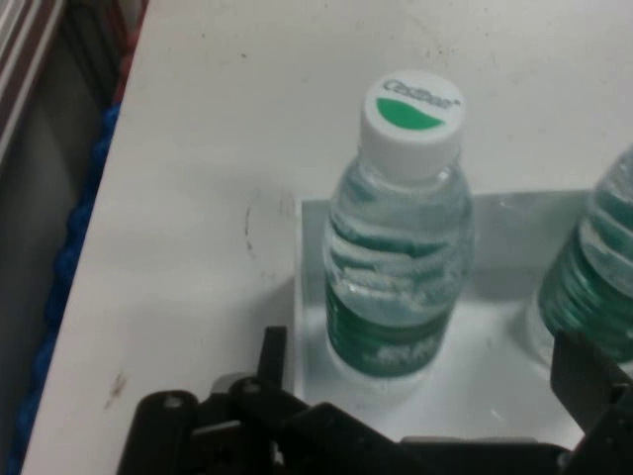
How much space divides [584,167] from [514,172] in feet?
0.150

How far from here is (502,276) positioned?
0.357 metres

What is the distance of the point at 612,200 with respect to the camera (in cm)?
24.3

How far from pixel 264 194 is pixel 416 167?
8.73 inches

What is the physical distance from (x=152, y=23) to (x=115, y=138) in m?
0.130

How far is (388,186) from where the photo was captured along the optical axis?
202 mm

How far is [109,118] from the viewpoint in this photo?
718mm

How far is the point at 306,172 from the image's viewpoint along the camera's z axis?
41.0 centimetres

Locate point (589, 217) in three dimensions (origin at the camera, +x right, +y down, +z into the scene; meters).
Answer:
(0.116, -0.008, 0.258)

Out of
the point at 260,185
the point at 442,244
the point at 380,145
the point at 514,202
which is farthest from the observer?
the point at 260,185

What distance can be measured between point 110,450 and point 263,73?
0.959 feet

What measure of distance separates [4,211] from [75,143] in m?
0.183

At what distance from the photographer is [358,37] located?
0.487 m

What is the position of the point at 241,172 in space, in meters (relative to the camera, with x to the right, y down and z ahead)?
(-0.052, -0.044, 0.412)

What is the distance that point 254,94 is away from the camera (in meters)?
0.455

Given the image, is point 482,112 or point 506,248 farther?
point 482,112

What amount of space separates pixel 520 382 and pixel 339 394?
96 mm

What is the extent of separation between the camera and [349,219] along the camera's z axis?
0.732 feet

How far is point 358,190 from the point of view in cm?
21.3

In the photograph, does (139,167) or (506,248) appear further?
(139,167)

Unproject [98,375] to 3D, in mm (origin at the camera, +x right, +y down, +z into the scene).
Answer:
(-121, 77, 332)

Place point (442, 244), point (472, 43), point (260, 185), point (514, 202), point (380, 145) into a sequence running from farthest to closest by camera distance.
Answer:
point (472, 43) > point (260, 185) > point (514, 202) > point (442, 244) > point (380, 145)
